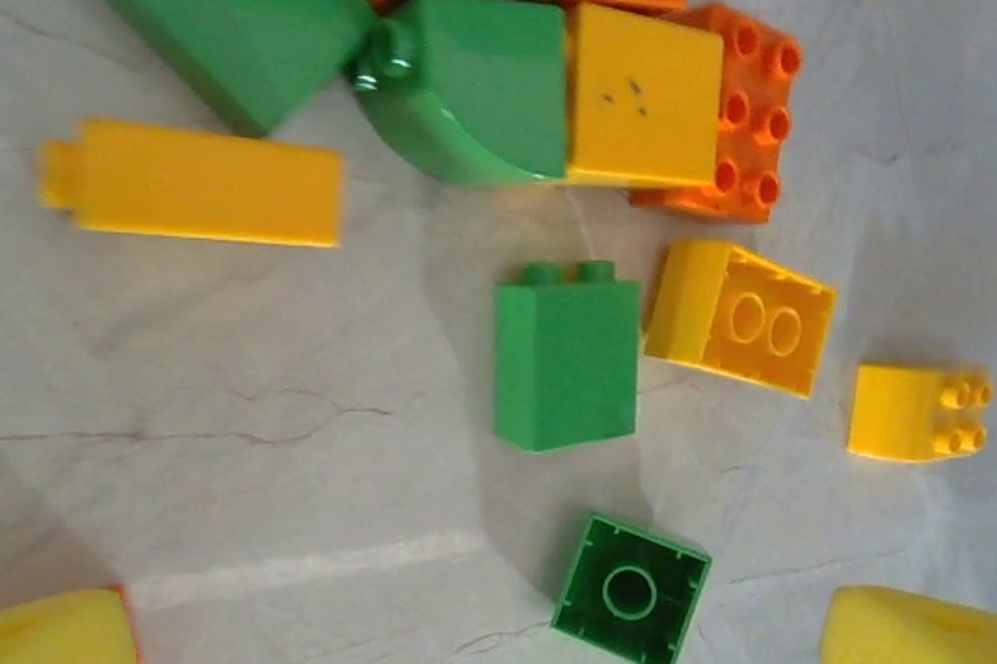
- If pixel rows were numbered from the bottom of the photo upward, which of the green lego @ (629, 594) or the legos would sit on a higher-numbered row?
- The legos
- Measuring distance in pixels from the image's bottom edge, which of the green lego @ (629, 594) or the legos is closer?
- The green lego
